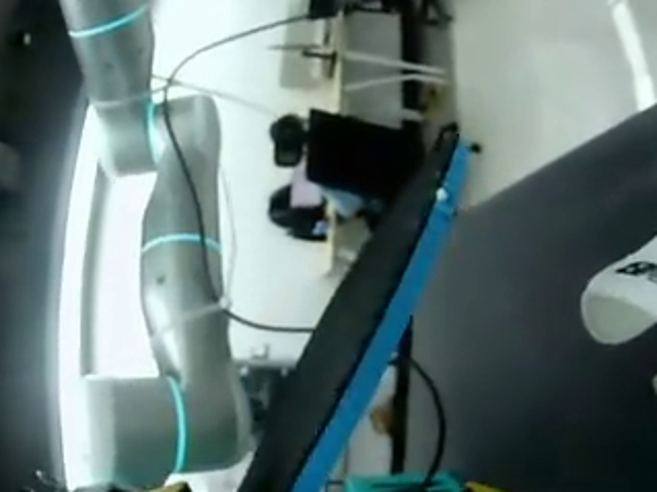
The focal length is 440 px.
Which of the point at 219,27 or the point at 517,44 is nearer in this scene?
the point at 517,44

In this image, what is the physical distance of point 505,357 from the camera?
1.527 ft

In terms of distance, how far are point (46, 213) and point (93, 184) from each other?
428 mm

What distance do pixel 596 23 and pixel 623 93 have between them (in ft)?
1.151

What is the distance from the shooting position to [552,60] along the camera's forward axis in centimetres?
156.0

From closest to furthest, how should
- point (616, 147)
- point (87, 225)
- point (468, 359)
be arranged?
point (616, 147)
point (468, 359)
point (87, 225)

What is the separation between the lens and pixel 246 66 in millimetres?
3341

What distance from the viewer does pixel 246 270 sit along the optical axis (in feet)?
10.172

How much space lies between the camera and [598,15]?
1.230 meters

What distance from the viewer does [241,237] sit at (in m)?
3.134

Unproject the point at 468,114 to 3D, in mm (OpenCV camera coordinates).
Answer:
(815, -806, 2418)

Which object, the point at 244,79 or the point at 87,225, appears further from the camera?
the point at 244,79

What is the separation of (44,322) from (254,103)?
225.8cm

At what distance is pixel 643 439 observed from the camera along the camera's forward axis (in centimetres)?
23.1

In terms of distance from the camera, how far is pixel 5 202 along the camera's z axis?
2608 millimetres

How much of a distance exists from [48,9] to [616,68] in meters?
4.030

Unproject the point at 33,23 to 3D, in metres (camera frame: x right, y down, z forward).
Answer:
(-2.471, -2.070, 2.766)

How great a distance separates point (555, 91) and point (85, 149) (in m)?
2.880

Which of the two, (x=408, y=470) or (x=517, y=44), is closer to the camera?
(x=408, y=470)

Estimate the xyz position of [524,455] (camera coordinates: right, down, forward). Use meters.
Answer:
(0.210, 0.213, 0.387)

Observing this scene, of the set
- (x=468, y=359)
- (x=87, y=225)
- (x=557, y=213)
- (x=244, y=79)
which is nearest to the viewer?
(x=557, y=213)

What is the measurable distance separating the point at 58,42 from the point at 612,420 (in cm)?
398.4

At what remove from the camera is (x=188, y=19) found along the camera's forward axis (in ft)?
11.004
